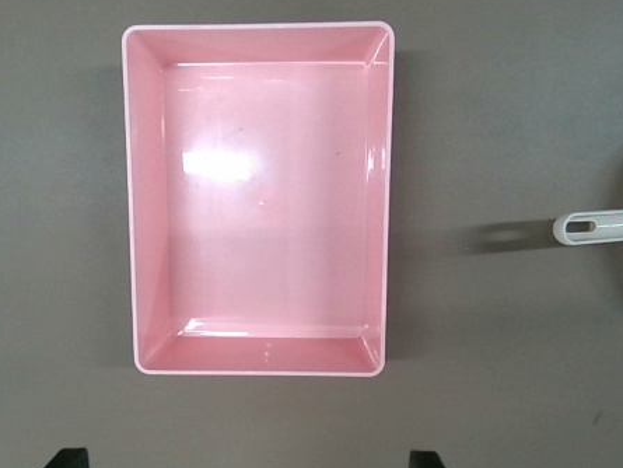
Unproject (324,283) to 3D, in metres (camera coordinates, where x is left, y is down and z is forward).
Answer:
(-0.013, 0.056, 0.604)

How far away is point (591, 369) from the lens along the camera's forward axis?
2.042ft

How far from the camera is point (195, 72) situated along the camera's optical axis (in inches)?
23.00

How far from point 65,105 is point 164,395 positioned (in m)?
0.340

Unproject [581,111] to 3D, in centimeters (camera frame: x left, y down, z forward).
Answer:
(-28.7, -13.0, 60.3)

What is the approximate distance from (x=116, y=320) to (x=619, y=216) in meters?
0.536

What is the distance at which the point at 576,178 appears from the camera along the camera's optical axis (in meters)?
0.608

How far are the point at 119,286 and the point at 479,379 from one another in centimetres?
42.2

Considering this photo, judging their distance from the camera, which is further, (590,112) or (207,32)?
(590,112)

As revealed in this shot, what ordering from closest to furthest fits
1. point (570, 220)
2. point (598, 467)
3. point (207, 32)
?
point (207, 32) < point (570, 220) < point (598, 467)

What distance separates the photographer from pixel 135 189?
50.8 centimetres

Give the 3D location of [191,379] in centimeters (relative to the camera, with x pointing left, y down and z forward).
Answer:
(13.9, 16.7, 60.7)

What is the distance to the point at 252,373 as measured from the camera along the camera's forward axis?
509mm

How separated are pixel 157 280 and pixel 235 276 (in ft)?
0.290

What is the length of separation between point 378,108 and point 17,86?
38.6 centimetres

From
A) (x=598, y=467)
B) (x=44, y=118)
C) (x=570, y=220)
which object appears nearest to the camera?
(x=570, y=220)

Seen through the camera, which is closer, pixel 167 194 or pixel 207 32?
pixel 207 32

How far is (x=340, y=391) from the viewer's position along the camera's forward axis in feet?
2.013

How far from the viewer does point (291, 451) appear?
0.617 m

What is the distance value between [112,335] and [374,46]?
41.4cm

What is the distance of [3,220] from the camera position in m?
0.589

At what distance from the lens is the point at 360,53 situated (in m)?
0.554
